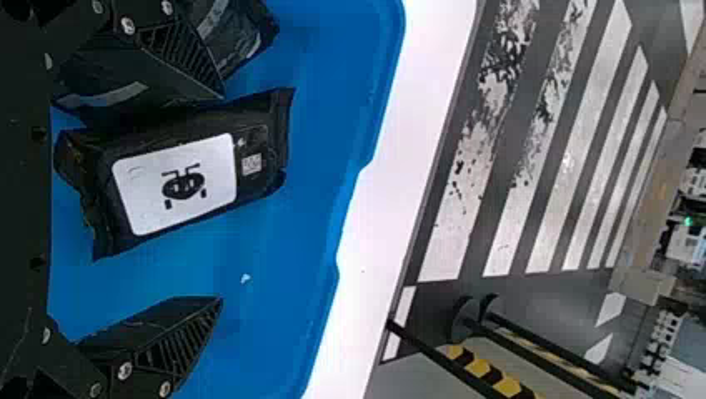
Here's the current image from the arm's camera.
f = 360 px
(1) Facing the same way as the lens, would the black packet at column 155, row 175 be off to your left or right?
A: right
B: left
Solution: B
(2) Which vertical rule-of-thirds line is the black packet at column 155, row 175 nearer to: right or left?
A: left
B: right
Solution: A
